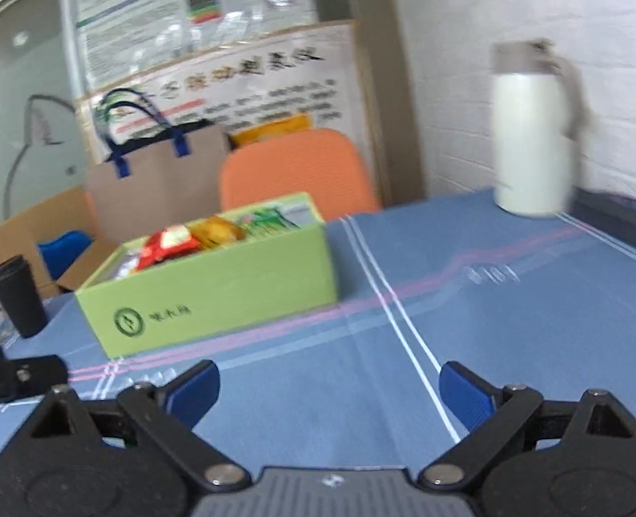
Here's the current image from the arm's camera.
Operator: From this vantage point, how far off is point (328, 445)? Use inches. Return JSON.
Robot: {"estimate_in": 8.9}
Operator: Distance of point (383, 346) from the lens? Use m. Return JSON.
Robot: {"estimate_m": 0.311}
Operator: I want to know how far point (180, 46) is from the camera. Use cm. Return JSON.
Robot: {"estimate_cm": 101.4}
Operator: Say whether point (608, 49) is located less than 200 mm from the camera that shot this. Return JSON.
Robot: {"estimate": false}
